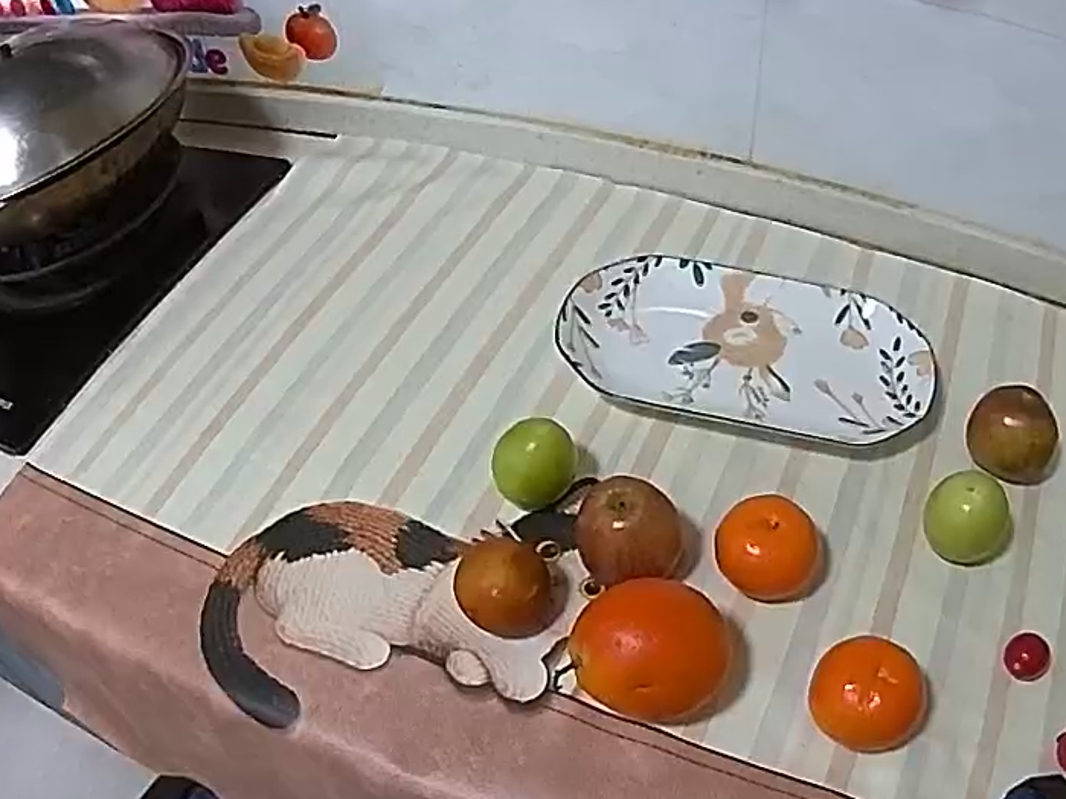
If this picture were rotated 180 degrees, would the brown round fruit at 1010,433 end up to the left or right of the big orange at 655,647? left
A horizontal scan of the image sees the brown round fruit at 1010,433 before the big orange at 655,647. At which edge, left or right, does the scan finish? left
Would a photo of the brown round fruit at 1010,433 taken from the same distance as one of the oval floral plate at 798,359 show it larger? no
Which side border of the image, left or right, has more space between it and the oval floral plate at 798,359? left
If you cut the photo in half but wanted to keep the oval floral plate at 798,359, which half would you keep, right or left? right
